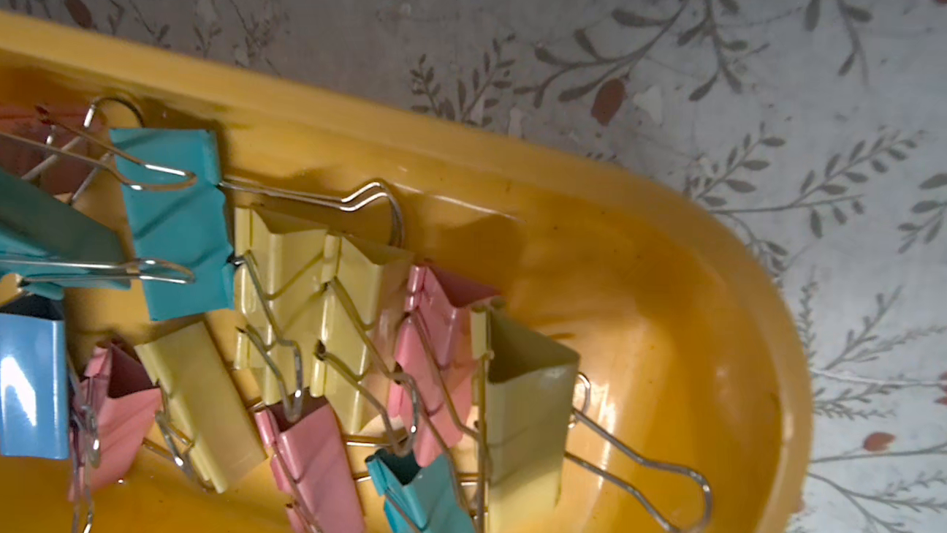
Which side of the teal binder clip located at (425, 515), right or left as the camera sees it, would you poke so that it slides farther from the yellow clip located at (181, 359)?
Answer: left
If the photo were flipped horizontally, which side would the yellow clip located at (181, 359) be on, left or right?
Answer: right
